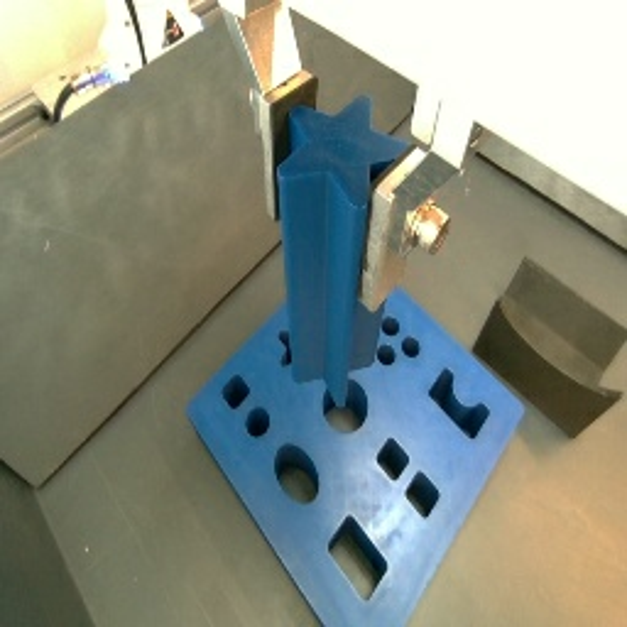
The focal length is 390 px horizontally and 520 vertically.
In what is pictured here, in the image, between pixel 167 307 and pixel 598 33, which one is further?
pixel 167 307

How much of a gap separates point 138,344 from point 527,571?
0.426 metres

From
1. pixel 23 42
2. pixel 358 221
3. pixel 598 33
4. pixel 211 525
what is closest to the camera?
pixel 598 33

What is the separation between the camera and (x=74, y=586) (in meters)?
0.351

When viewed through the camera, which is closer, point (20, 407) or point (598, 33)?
point (598, 33)

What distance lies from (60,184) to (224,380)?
19.2cm

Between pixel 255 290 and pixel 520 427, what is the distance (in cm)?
32.8

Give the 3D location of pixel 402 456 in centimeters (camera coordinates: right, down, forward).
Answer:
(8.9, 9.7, 35.3)

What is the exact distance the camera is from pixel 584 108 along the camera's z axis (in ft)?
0.209

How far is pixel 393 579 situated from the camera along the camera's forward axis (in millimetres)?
304

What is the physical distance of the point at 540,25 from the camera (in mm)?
65

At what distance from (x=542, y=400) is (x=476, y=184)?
0.889 ft

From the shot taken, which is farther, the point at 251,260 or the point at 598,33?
the point at 251,260

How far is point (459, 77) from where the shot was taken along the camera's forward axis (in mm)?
76

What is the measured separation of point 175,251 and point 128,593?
10.29 inches

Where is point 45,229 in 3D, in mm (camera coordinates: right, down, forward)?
(-221, -55, 321)

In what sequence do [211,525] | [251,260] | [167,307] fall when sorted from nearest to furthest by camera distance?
[211,525] → [167,307] → [251,260]

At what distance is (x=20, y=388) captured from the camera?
0.347 metres

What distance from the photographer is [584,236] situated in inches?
20.64

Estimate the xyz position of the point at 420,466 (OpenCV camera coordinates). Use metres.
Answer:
(0.102, 0.101, 0.342)

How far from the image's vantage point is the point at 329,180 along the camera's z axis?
117 millimetres

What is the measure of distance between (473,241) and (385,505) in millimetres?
323

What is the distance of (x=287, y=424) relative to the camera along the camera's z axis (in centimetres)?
36.1
